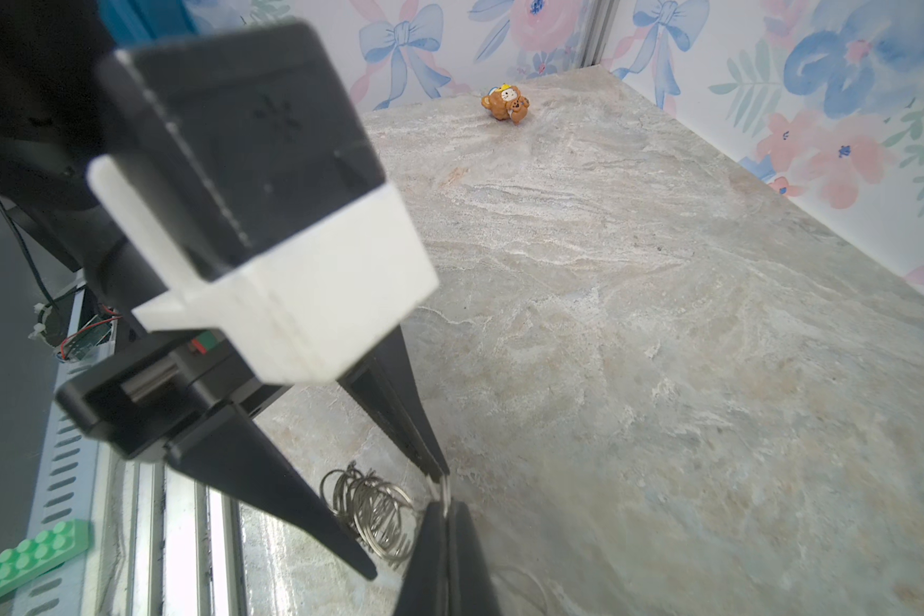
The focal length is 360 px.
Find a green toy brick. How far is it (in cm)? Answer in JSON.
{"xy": [40, 553], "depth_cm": 23.4}
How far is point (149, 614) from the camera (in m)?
0.234
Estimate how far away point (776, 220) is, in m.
0.469
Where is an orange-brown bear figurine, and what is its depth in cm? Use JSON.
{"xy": [506, 102], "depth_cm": 55.1}
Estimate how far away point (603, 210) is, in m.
0.469
